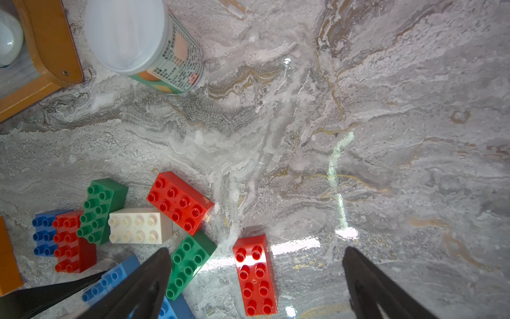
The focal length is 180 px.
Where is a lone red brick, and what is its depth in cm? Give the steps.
Pixel: (255, 275)
Edges: (238, 279), (273, 273)
Span in the image = √((273 - 238)² + (279 - 273)²) = 36 px
Physical span ≈ 3.4 cm
Distance = focal length × physical span / span in the image = 180 × 3.4 / 36 = 17.0 cm
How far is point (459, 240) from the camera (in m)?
0.159
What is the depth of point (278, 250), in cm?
18.7
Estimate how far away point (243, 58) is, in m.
0.190
